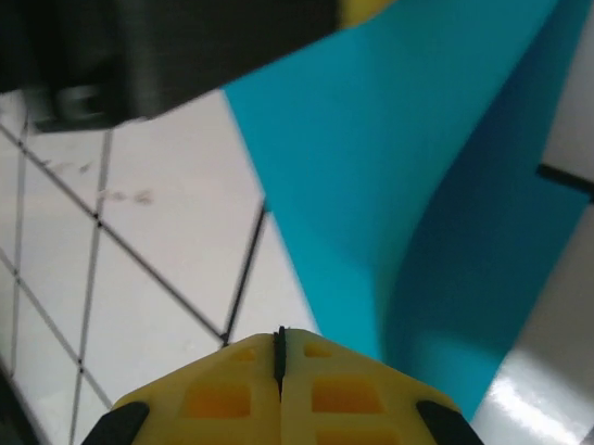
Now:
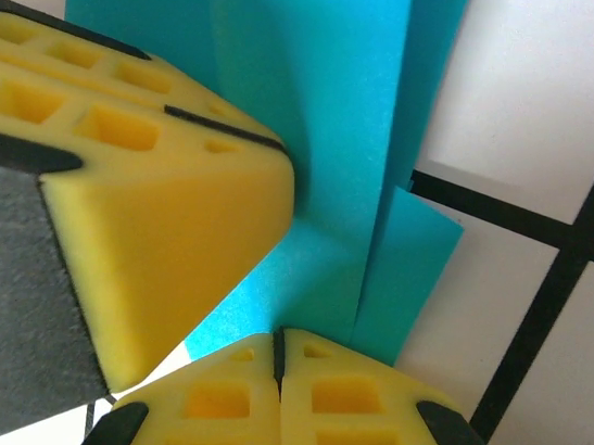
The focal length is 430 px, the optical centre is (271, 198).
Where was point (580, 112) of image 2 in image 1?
out of view
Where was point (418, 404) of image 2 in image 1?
on the gripper
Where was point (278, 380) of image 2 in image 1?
on the gripper
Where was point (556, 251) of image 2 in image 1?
out of view
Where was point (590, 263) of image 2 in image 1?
out of view
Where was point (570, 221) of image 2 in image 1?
out of view
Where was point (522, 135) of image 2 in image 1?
out of view
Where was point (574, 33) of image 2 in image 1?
out of view
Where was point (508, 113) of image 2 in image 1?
out of view
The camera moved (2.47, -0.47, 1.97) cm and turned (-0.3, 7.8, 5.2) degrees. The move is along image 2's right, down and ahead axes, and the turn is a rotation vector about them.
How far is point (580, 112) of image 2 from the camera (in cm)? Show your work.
In image 1: out of view, so can't triangulate
Estimated depth ≈ 5.9 cm
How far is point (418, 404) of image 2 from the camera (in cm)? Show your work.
In image 1: it moves with the camera, so can't triangulate
Estimated depth ≈ 6.2 cm
